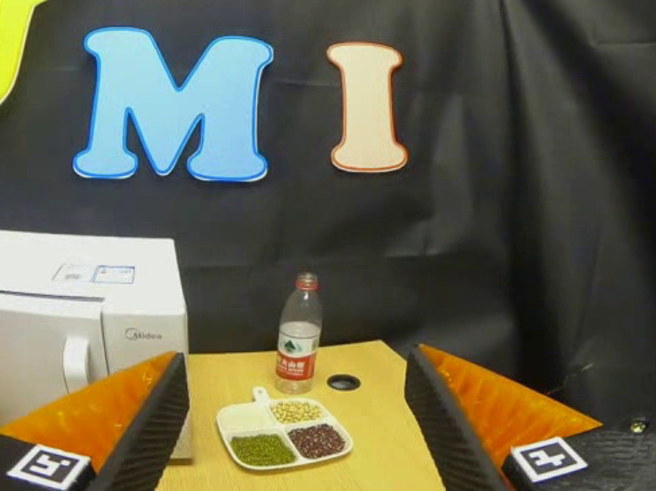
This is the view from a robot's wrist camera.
Input: How far is the microwave at <31, 310> from where the picture was taken? (Unit: centimetres) Leave out the unit.
Output: 33.0
Input: In this picture, how far from the camera is pixel <354, 80>? (Unit: centimetres) Leave out the unit.
Output: 79.8
Input: What's the spatial distance between pixel <598, 89> and pixel <94, 110>? (Unit: centimetres) Leave out the unit.
Output: 96.8
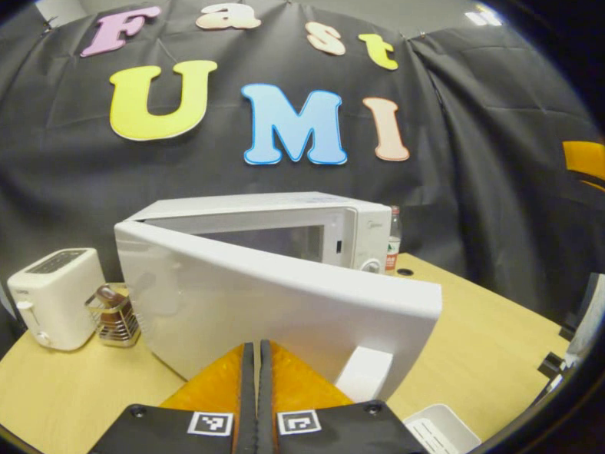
Input: How far is pixel <439, 113> from where the picture was taken? (Unit: centimetres) Leave out the unit.
Output: 105.3
Input: In this picture, how far from the camera is the handle at <364, 372>? (Unit: centimetres) Leave out the unit.
Output: 10.5
Input: What's the spatial distance between the door at <268, 314> and the microwave at <291, 222>? (Unit: centimetres) Leave out the unit.
Output: 23.4
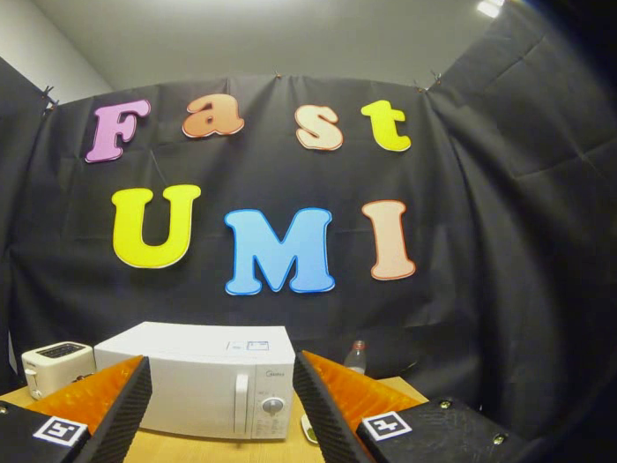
Input: How far is pixel <90, 104> from where the picture was taken? (Unit: centimetres) Leave out the unit.
Output: 89.9
Input: In this picture, how far from the camera is pixel <209, 260>? (Unit: centimetres) Leave out the unit.
Output: 83.2
Input: What's the spatial distance between pixel <240, 192> and pixel <187, 402>? (Unit: centimetres) Leave out the unit.
Output: 72.0
